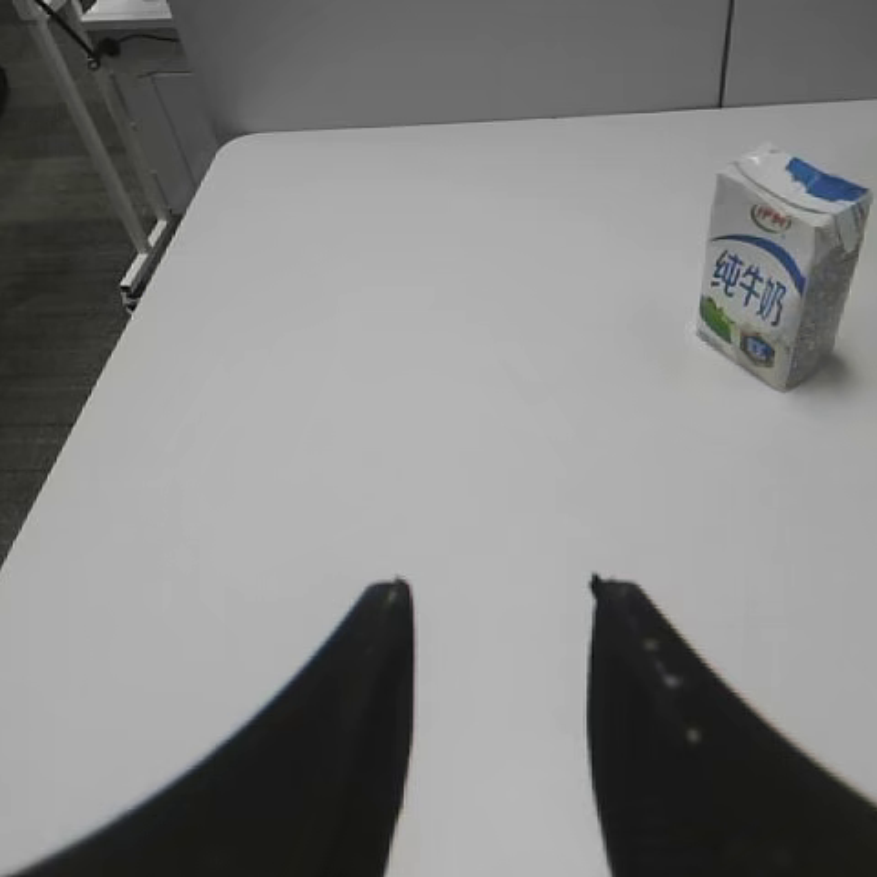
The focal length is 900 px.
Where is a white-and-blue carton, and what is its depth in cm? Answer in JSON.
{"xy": [777, 271], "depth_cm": 42.5}
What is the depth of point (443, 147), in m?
0.668
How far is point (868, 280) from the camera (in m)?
0.526
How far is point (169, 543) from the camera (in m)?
0.428
